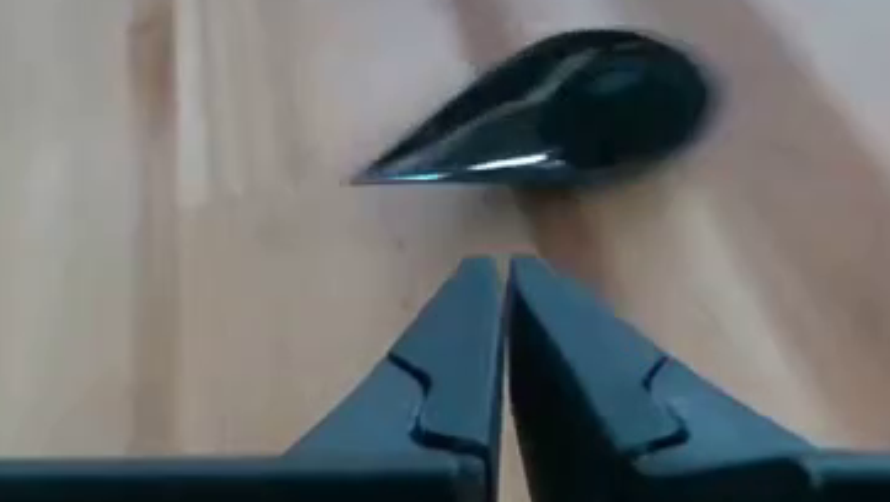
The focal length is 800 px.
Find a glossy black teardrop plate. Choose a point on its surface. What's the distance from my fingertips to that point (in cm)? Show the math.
Where the fingertips would meet: pixel (510, 289), depth: about 10.9 cm
Glossy black teardrop plate: pixel (591, 104), depth: about 19.3 cm
Forward = object depth - fingertip depth = 19.3 - 10.9 = 8.4 cm
Right of the fingertips: about 2.8 cm
Down from the fingertips: about -3.0 cm
Distance = sqrt(forward^2 + right^2 + down^2) = sqrt(8.4^2 + 2.8^2 + (-3.0)^2) = 9.3 cm
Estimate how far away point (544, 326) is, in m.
0.082
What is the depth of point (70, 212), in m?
0.222
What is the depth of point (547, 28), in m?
0.239
